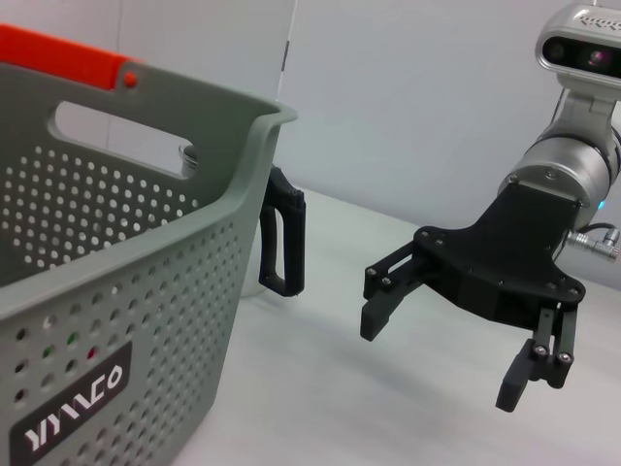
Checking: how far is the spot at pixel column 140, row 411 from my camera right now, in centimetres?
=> Approximately 25.1 centimetres.
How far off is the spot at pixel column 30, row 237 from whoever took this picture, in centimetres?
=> Looks like 42.1 centimetres.
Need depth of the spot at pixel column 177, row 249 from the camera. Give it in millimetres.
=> Somewhere near 236 millimetres.
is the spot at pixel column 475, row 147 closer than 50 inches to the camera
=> Yes.
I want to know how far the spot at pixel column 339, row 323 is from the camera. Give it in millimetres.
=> About 533 millimetres.
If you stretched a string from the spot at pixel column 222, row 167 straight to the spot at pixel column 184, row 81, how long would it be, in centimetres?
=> Looks like 5.6 centimetres.
